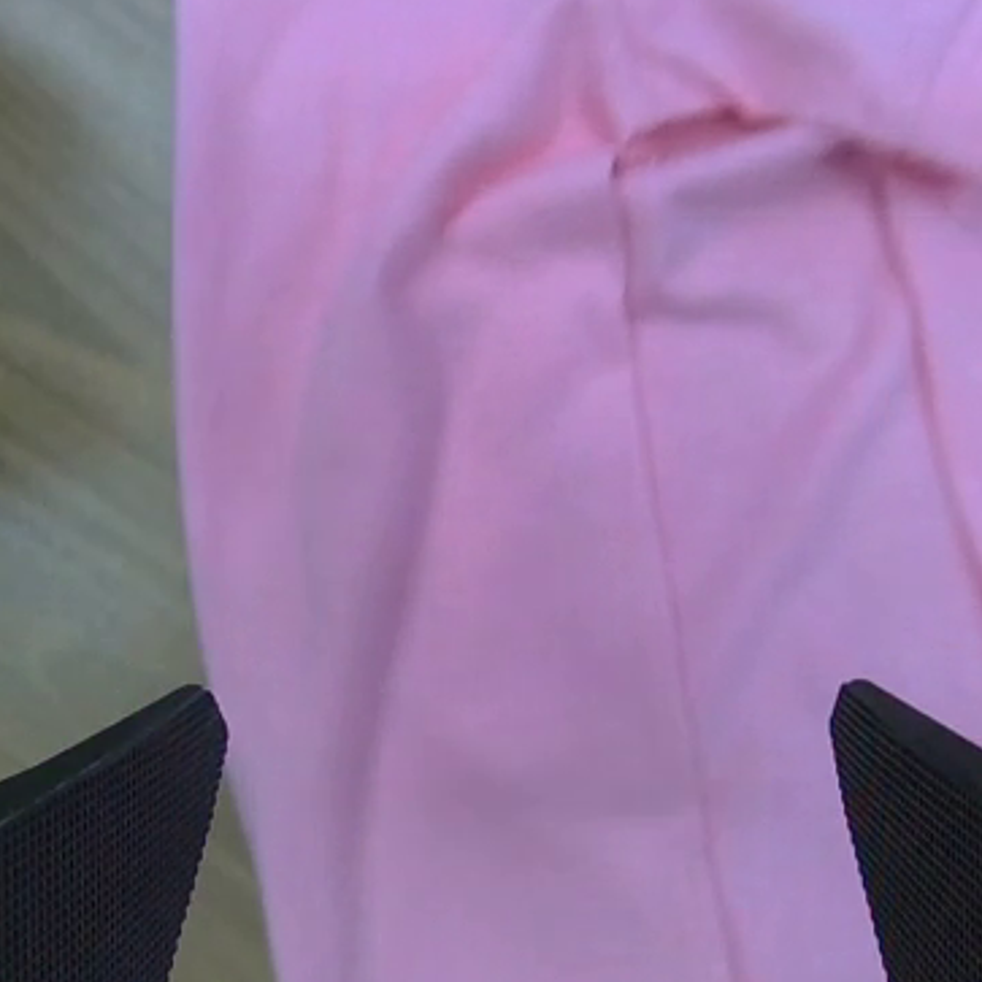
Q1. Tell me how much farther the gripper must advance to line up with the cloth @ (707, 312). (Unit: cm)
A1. Roughly 11.6cm.

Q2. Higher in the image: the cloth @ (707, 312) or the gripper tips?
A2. The cloth @ (707, 312) is higher in the image.

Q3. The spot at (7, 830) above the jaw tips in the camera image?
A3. No.

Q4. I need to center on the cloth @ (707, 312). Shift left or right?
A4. From what I can see, right.

